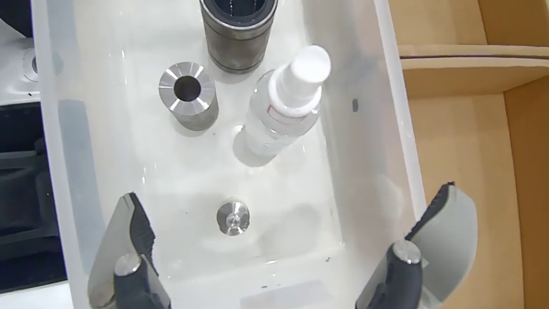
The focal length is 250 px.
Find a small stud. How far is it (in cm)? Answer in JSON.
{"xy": [233, 217], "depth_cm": 21.8}
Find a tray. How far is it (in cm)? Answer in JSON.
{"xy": [50, 130], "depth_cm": 11.8}
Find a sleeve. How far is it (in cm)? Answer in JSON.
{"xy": [189, 94], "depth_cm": 18.4}
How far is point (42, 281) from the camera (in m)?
0.394
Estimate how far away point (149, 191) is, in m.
0.214
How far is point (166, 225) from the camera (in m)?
0.215
